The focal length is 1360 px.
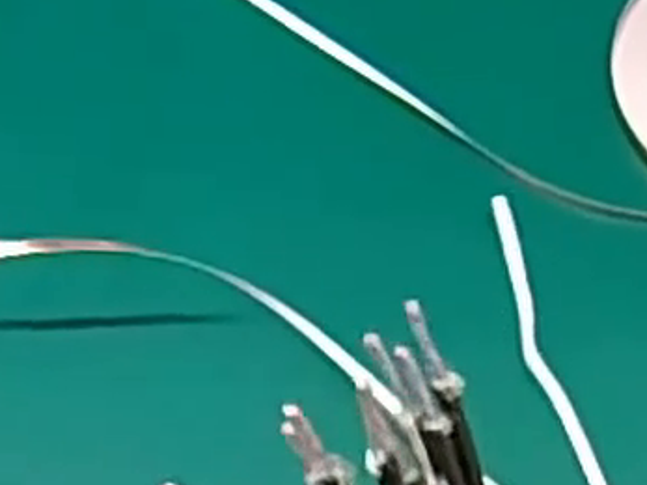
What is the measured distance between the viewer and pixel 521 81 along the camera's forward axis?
75.0 cm

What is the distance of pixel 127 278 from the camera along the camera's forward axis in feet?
1.495

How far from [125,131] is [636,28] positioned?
203 mm

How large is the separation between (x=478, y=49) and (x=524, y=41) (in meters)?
0.027

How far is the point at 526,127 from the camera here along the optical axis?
0.747m

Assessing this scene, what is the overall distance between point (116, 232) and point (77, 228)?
0.61 inches

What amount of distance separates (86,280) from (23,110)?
0.104 m

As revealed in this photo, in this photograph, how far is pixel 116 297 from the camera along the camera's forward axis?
454 millimetres

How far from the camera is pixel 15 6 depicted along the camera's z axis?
1.705 feet

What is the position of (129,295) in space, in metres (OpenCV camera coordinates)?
(-0.063, 0.017, 0.455)

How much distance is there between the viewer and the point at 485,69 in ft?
2.463

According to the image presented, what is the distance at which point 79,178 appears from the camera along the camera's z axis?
0.542m

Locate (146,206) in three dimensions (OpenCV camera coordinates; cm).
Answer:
(-7.0, -1.5, 55.2)

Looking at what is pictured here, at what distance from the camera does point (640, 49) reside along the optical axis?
0.493 m

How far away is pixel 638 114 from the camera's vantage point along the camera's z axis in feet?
1.579

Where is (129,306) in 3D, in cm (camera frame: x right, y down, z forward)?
(-6.3, 2.1, 45.4)
